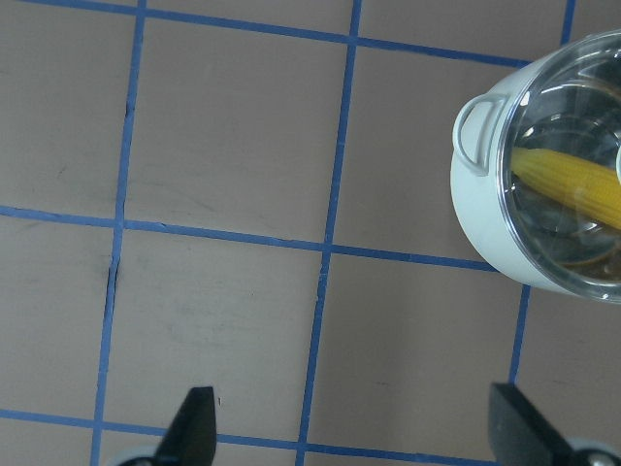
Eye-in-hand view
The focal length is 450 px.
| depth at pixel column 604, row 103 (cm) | 46.1 |
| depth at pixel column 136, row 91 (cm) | 50.5 |
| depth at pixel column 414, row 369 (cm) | 53.1 |
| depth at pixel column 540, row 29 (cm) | 51.4 |
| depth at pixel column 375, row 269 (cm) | 52.3 |
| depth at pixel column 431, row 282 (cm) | 52.6 |
